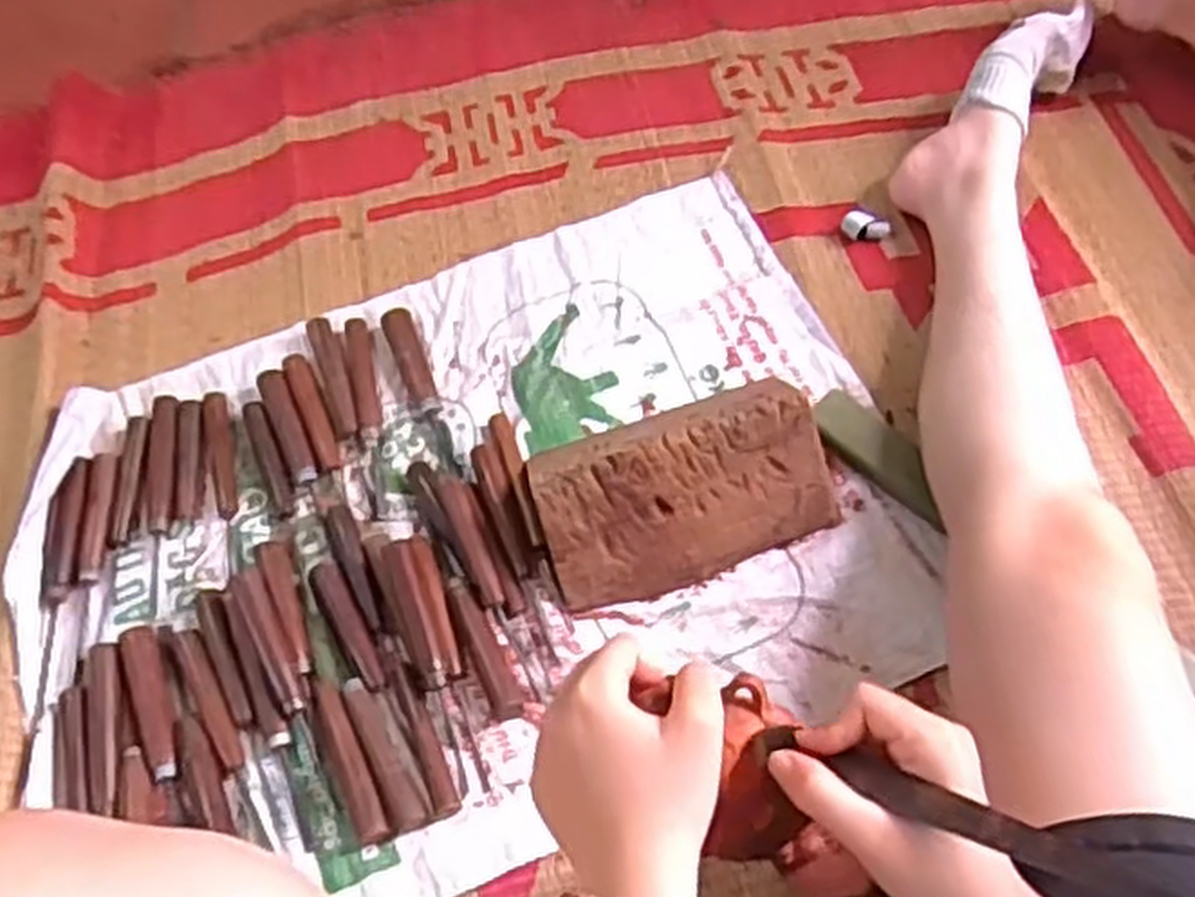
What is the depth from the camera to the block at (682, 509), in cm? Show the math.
Opposite edges: (545, 544), (826, 451)
Real size across the line of sight ≈ 21.5 cm
Size in the image = √((826 - 545)² + (544 - 451)²) = 296 px
Focal length ≈ 1070 px
Distance from the camera = focal length × real size / size in the image = 1070 × 21.5 / 296 = 77.7 cm
